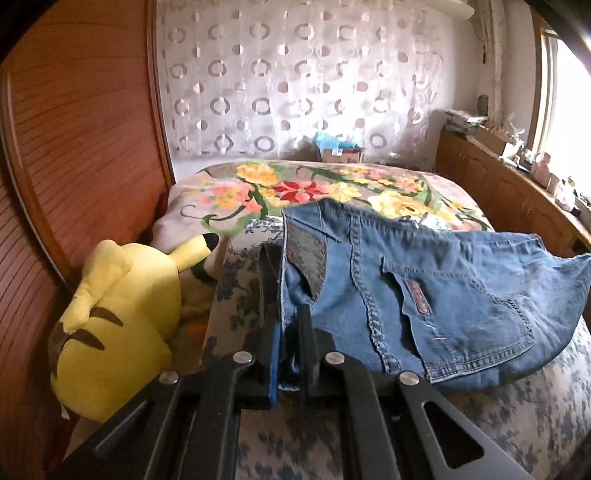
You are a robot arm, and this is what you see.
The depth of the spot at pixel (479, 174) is 140.9 cm.
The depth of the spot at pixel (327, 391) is 6.3 cm.
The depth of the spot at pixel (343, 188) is 104.3 cm.
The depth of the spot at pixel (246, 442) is 13.4 cm.
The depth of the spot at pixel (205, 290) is 50.0 cm.
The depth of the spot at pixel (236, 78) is 147.9 cm.
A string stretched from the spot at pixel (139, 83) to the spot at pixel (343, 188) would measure 96.7 cm.
